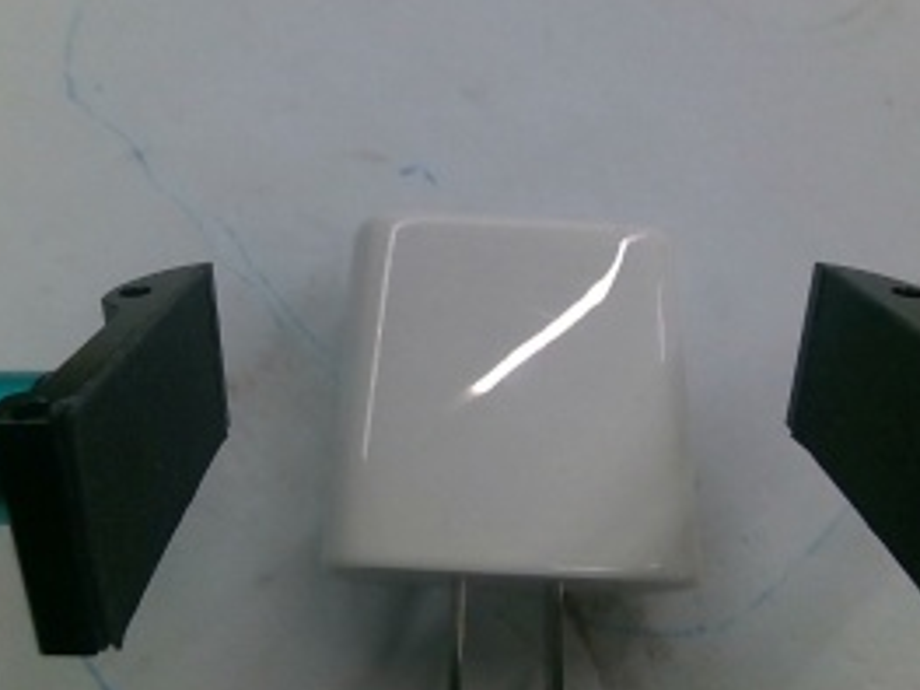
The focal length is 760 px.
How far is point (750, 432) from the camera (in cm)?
12.6
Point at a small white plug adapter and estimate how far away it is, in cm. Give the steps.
Location: (512, 397)
Opposite edges: (342, 458), (691, 477)
Apparent size = √((691 - 342)² + (477 - 458)²) = 350 px
Physical size ≈ 4.4 cm
Depth = focal length · physical size / apparent size = 760 · 4.4 / 350 = 9.6 cm
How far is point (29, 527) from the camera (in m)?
0.068
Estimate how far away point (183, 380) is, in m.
0.093
